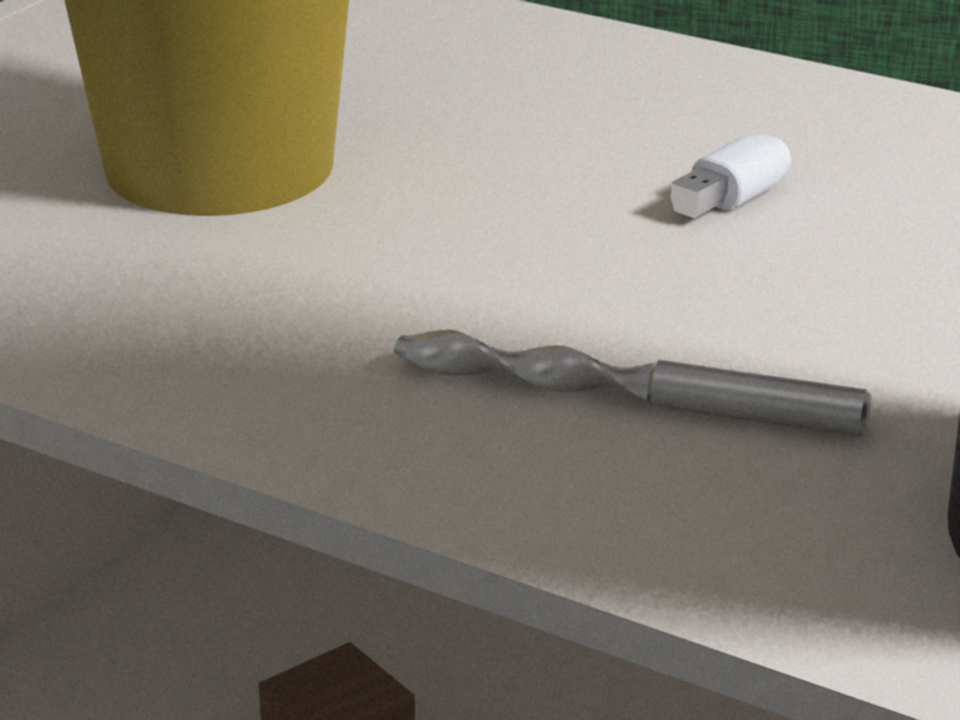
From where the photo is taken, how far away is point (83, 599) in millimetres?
745

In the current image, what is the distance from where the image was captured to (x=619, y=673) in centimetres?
70.9

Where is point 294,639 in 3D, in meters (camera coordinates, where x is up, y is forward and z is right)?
(-0.090, 0.725, -0.060)

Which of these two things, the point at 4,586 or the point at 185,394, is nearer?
the point at 185,394

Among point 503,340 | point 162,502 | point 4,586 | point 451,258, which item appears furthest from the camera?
point 162,502

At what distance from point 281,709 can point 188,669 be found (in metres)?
0.075

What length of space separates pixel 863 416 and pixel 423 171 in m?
0.157

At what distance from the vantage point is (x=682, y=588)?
403mm

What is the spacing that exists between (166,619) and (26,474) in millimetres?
67

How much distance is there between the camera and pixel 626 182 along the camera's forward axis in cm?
55.2

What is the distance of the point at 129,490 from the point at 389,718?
0.532 ft

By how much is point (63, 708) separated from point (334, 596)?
0.099 m

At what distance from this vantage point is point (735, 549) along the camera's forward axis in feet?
1.356

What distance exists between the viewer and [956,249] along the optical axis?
52.0 cm

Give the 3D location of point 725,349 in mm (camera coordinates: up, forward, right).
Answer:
(2, 479, 52)

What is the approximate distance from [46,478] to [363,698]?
0.469 ft

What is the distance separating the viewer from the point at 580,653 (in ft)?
2.357

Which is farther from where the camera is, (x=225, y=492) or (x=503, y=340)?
(x=503, y=340)

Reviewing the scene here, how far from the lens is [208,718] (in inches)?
27.17

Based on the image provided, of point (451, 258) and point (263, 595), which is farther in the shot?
point (263, 595)

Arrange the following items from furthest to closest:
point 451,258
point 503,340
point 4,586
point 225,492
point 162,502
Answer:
point 162,502
point 4,586
point 451,258
point 503,340
point 225,492

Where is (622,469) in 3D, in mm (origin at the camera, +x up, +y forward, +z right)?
(-21, 437, 28)

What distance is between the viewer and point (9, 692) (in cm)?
70.2
